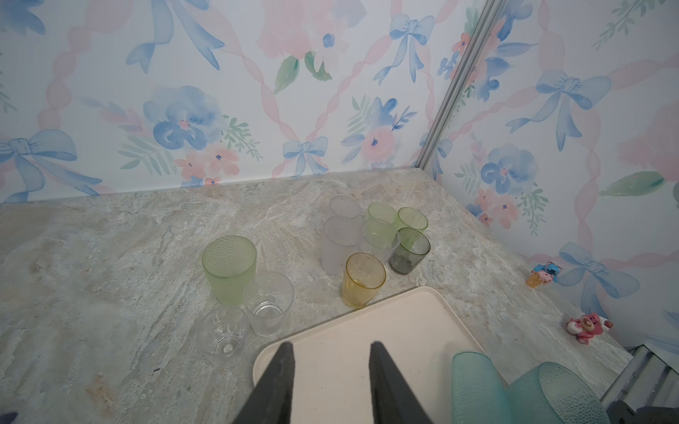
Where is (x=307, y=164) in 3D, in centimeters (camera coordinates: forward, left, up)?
(75.6, 8.5, 15.6)

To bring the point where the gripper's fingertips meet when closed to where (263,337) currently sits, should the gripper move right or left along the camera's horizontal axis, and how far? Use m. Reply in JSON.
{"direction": "left", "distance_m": 0.114}

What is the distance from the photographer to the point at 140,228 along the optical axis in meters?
0.485

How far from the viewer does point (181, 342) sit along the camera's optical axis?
35.7cm

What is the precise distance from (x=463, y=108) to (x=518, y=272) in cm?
52.2

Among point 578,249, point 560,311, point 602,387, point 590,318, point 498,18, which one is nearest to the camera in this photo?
point 602,387

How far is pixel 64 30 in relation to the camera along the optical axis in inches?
15.12

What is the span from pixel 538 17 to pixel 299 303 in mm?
875

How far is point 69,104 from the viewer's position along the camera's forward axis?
0.438 meters

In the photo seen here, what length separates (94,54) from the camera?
0.415 metres

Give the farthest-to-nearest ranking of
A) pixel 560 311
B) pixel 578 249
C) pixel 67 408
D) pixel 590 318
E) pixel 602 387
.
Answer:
pixel 578 249
pixel 560 311
pixel 590 318
pixel 602 387
pixel 67 408

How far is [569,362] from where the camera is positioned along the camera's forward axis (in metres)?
0.463

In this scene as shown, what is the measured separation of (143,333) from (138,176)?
0.370 m

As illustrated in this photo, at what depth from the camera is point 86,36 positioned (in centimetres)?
39.9

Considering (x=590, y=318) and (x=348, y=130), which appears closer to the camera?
(x=590, y=318)

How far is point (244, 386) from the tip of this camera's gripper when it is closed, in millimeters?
320

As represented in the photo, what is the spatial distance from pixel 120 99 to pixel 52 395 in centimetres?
46.1

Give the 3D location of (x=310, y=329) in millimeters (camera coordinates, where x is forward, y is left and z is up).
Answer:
(395, 40, -174)

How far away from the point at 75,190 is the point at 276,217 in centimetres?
43.3

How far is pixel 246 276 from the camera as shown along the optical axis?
36.0 cm

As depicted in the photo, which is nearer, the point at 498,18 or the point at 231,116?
the point at 231,116

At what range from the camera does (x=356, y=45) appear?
1.972 ft

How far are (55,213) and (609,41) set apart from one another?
3.919 feet

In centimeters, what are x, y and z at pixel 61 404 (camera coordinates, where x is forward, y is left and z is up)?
(28.5, 32.9, -21.0)

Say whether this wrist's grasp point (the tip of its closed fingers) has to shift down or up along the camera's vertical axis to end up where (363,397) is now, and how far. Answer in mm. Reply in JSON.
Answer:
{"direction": "down", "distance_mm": 197}

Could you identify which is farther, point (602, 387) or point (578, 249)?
point (578, 249)

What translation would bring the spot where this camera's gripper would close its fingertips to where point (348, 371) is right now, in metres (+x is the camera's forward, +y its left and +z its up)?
(0.277, -0.023, -0.175)
